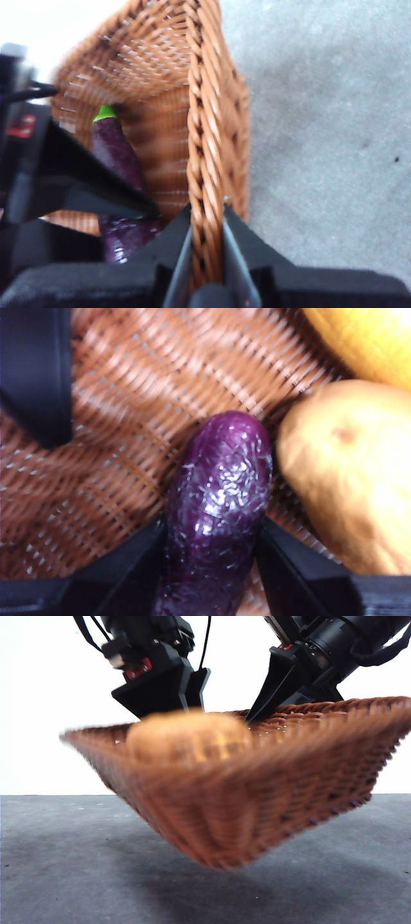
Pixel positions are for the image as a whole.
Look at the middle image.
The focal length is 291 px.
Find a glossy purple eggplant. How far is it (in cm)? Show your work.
Pixel: (218, 507)
Edge pixels: (165, 508), (259, 524)
Size in pixels = √((259 − 165)² + (524 − 508)²) = 95 px
Actual size ≈ 3.4 cm
Depth = focal length × actual size ÷ size in pixels = 291 × 3.4 ÷ 95 = 10.4 cm
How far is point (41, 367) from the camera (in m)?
0.09
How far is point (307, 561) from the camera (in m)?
0.08
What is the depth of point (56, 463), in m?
0.12
